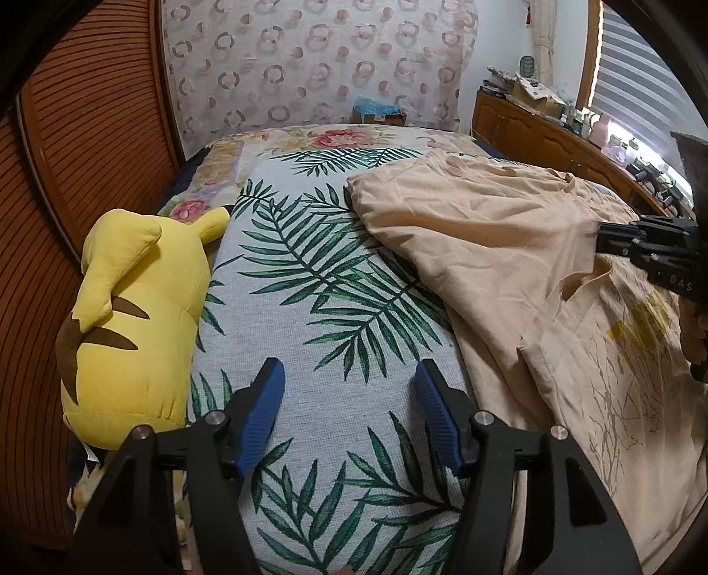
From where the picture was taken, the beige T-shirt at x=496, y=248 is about 17.6 cm away.
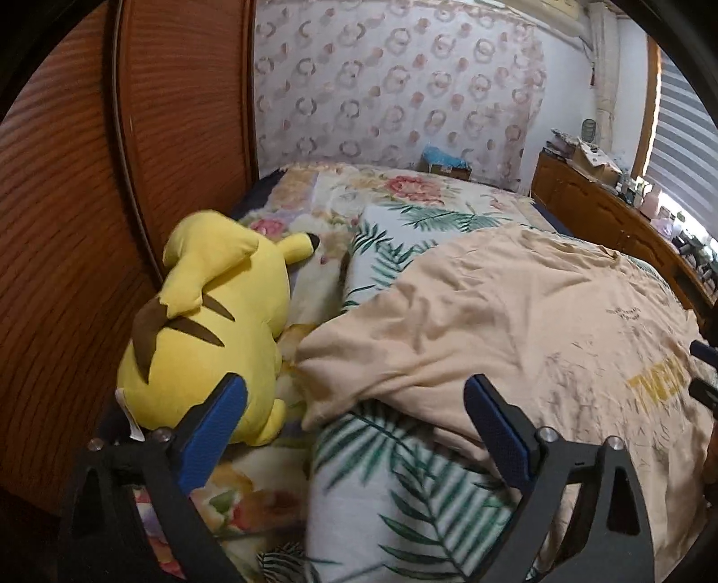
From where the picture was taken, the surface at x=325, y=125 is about 171.5 cm away.
